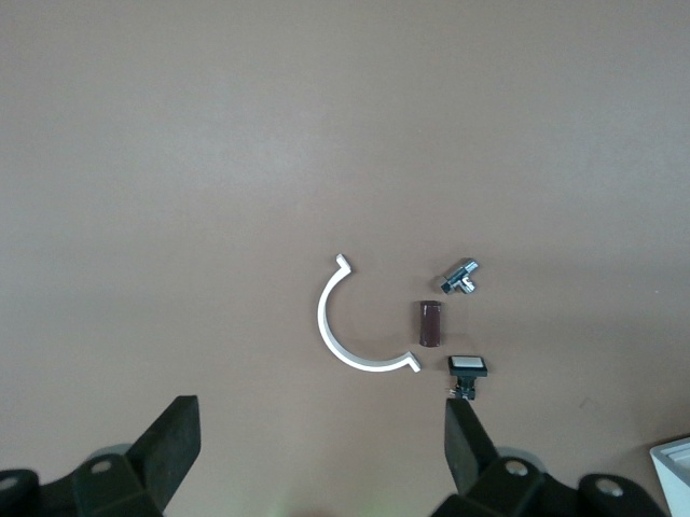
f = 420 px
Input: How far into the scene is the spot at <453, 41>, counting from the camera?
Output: 54.4 centimeters
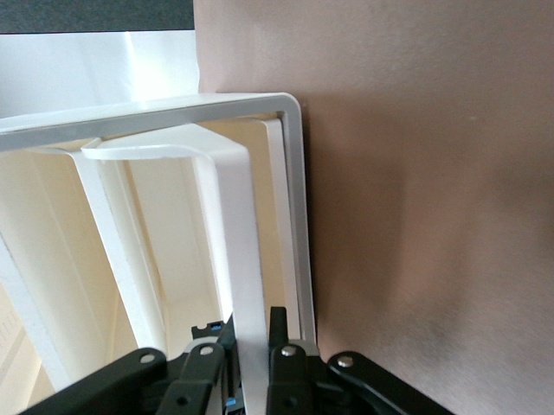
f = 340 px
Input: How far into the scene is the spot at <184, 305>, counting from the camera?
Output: 47.1 centimeters
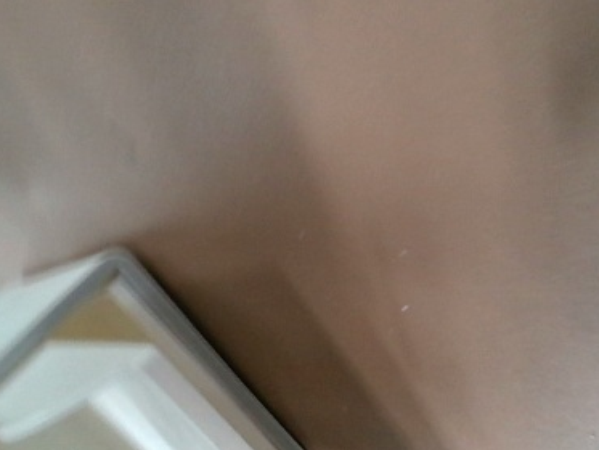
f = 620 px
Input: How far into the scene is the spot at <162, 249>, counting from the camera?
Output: 41.5 centimeters
